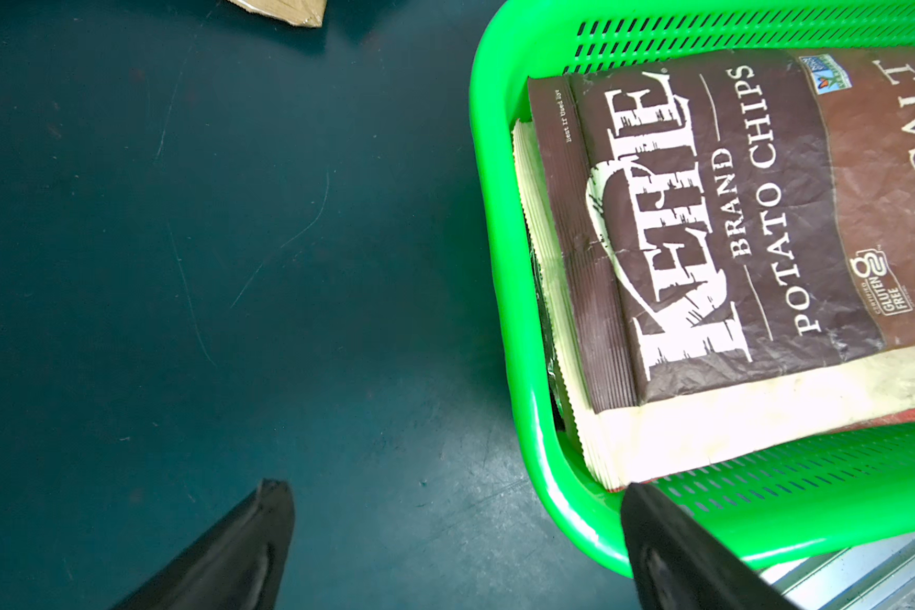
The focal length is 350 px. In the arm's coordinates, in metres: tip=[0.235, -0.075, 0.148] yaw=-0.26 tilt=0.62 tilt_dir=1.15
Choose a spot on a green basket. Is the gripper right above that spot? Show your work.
Green basket: at (821, 494)
Where the gripper would land: (435, 417)
Gap right in the picture ≈ 0.174 m
Gap up in the picture ≈ -0.023 m
Picture right, in the arm's axes = (cos(yaw), sin(yaw)) = (cos(-0.26), sin(-0.26)) = (0.966, -0.257)
Picture up, in the arm's axes = (-sin(yaw), cos(yaw)) = (0.257, 0.966)
Move = gap right × picture right + gap up × picture up = 0.174 × (0.966, -0.257) + (-0.023) × (0.257, 0.966) = (0.162, -0.067) m
Goal = tip + move = (0.235, -0.075) + (0.162, -0.067) = (0.397, -0.142) m
Length of the move = √(0.162² + (-0.067)²) = 0.175 m
Lined up (within 0.02 m)? 0.175 ≥ 0.02, so no
